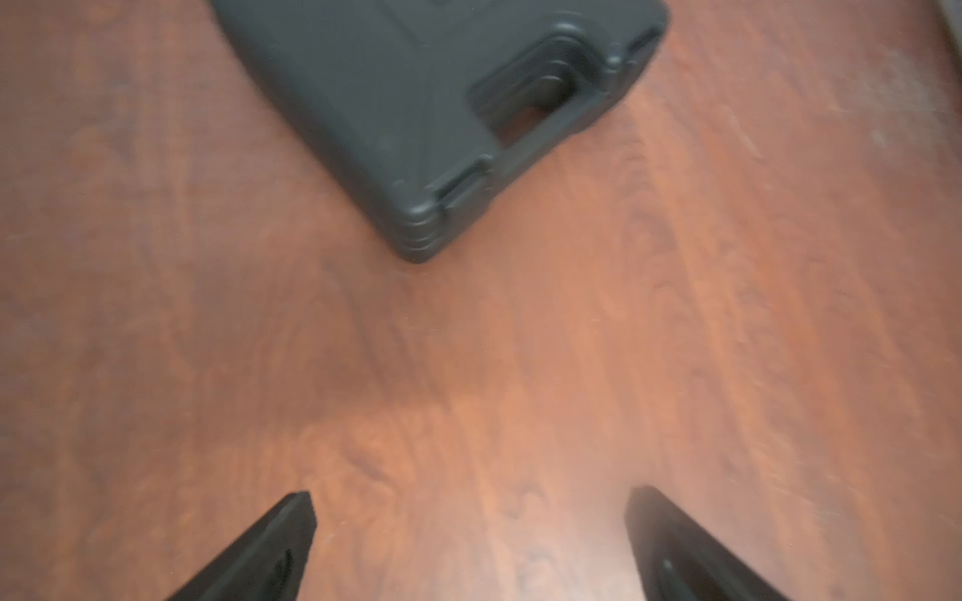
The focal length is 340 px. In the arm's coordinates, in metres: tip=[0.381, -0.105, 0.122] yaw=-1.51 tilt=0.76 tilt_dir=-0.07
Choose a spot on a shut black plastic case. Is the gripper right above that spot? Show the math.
Shut black plastic case: at (442, 104)
Going straight down, the gripper lands at: (453, 449)
Error right in the picture ≈ -0.013 m
Error up in the picture ≈ 0.169 m
Picture right, in the arm's axes = (cos(yaw), sin(yaw)) = (cos(-1.51), sin(-1.51)) = (0.061, -0.998)
Picture up, in the arm's axes = (-sin(yaw), cos(yaw)) = (0.998, 0.061)
Move = error right × picture right + error up × picture up = -0.013 × (0.061, -0.998) + 0.169 × (0.998, 0.061) = (0.168, 0.023) m
Goal = tip + move = (0.381, -0.105) + (0.168, 0.023) = (0.549, -0.082) m
Distance to move = √(0.168² + 0.023²) = 0.170 m
Lined up (within 0.02 m)? 0.170 ≥ 0.02, so no
